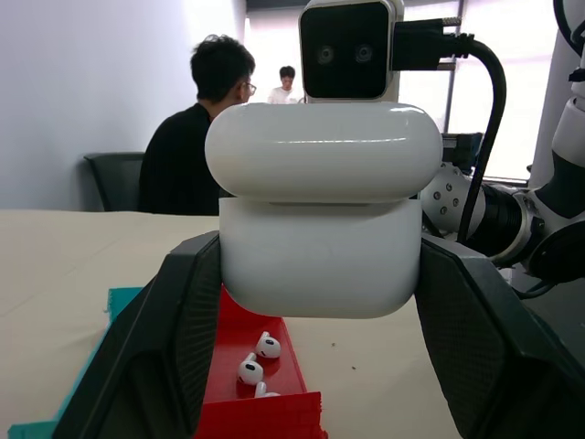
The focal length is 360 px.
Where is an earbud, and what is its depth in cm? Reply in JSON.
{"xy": [269, 347], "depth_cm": 30.1}
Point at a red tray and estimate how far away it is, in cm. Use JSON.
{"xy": [302, 415], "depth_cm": 19.1}
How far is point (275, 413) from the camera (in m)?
0.19
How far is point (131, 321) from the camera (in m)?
0.06
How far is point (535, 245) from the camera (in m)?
0.28
